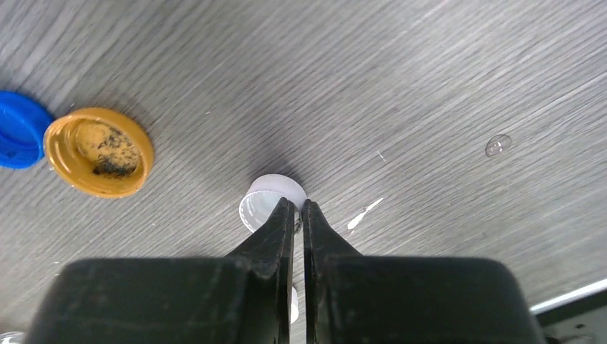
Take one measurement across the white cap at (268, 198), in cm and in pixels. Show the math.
Actual span ~ 3.2 cm
Endpoints: (239, 212), (299, 185)
Apparent span = sqrt((299 - 239)**2 + (212 - 185)**2) = 66 px
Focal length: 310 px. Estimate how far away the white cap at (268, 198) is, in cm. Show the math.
Distance from the camera = focal length * actual span / apparent span = 310 * 3.2 / 66 = 15.0 cm
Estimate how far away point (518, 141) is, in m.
0.148
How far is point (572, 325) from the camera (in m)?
0.221
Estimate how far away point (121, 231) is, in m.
0.169
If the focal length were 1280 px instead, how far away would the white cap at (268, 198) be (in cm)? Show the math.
Distance from the camera = focal length * actual span / apparent span = 1280 * 3.2 / 66 = 62.1 cm
